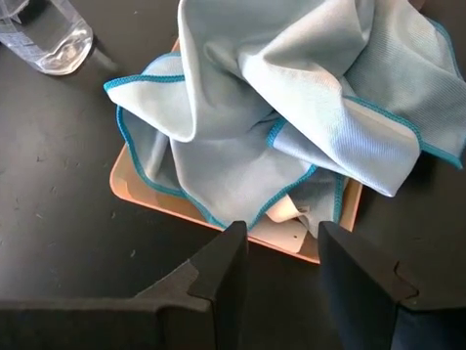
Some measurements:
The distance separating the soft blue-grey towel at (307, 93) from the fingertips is 97mm.
